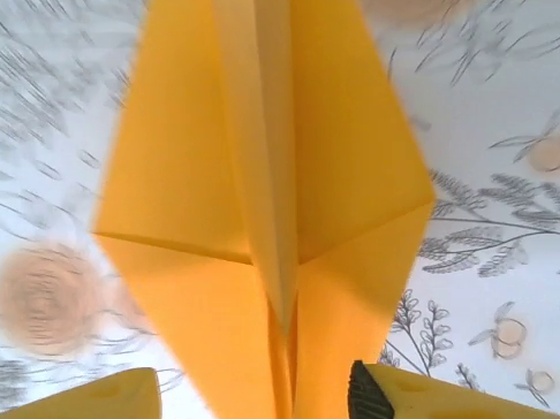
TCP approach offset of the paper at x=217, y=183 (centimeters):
5.1
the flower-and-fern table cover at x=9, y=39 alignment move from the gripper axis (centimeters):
left 8.7; up 6.1
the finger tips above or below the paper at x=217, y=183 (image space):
below
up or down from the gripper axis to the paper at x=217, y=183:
up
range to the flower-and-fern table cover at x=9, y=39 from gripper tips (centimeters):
14.7
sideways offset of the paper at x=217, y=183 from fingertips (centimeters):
left 1.1
